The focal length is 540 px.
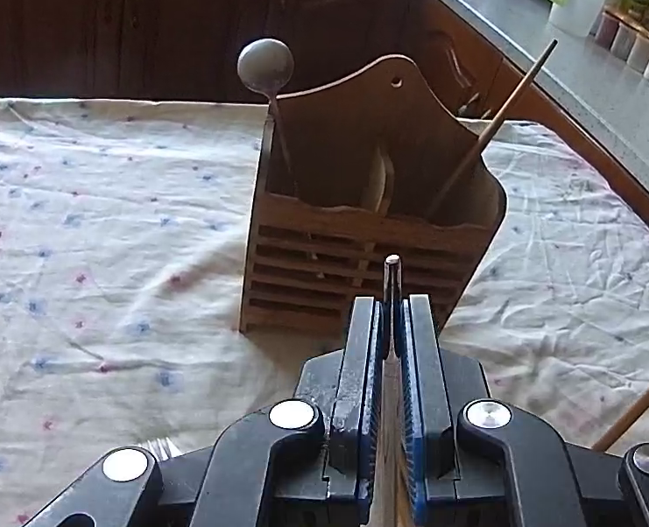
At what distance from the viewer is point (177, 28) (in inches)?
46.94

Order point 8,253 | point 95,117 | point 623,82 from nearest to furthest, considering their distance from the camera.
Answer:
1. point 8,253
2. point 95,117
3. point 623,82

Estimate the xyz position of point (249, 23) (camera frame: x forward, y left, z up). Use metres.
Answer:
(1.224, 0.196, 0.579)

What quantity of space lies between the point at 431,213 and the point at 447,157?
0.127 ft

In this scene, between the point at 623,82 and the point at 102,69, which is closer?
the point at 623,82

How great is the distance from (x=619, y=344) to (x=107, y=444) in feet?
1.36

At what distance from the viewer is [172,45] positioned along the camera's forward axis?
4.009 ft

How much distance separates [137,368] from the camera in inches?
12.92

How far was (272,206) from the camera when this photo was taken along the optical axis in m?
0.30

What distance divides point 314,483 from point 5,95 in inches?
57.93

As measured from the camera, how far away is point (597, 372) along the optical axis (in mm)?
403

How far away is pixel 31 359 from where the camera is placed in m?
0.31

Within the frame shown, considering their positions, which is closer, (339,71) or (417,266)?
(417,266)

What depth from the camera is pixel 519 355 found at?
15.87 inches

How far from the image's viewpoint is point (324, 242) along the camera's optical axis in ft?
1.05

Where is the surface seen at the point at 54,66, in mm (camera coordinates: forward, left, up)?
(1181, 696, 461)

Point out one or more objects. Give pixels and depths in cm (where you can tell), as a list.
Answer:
- wooden utensil holder [372, 204]: 31.9 cm
- wooden chopstick [494, 128]
- thin metal chopstick [390, 388]
- cloth-covered table [61, 230]: 39.5 cm
- spoon [264, 66]: 31.4 cm

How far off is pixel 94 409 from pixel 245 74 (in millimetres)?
225
